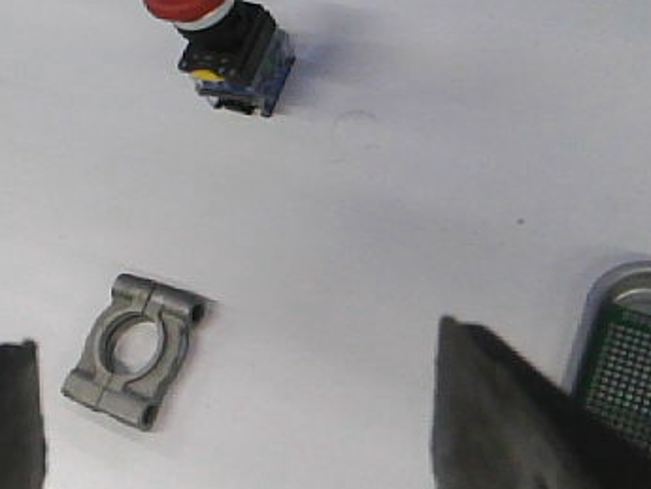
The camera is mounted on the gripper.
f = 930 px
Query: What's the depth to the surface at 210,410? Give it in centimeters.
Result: 34.4
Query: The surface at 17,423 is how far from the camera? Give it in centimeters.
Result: 10.2
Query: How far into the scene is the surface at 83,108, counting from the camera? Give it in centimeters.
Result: 42.5
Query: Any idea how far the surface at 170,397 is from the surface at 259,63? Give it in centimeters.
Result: 13.6
